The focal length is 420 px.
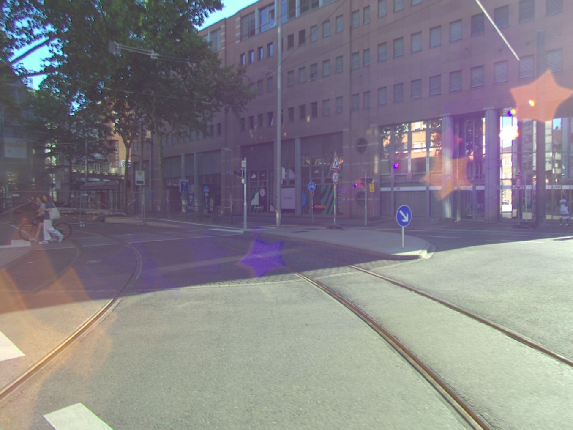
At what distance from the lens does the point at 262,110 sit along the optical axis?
3977 centimetres

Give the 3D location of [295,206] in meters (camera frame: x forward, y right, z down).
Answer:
(36.97, 0.80, -0.74)

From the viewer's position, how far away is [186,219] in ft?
83.1

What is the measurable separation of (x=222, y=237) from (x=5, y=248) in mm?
6527

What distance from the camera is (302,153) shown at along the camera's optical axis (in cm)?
3685

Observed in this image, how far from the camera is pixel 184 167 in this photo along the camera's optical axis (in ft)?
166

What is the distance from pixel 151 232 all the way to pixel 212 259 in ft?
28.0

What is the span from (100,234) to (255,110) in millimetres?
26031

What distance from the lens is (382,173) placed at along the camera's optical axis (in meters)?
30.7

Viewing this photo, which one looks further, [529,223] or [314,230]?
[529,223]

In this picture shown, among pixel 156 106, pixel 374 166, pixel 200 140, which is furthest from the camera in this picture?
pixel 200 140

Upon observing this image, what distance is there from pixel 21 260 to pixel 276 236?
26.7ft

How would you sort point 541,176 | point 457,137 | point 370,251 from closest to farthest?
1. point 370,251
2. point 541,176
3. point 457,137

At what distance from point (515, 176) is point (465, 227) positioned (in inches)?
283

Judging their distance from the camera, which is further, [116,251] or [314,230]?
[314,230]

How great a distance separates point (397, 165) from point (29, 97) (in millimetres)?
38911

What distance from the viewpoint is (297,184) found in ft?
121

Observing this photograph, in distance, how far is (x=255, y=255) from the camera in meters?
10.8

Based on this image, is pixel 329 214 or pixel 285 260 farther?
pixel 329 214

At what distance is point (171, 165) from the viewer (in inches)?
2091

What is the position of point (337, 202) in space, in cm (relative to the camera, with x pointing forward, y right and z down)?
(3418, 417, -99)

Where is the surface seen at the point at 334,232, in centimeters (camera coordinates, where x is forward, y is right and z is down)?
(1596, 184, 63)

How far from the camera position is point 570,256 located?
9.95m
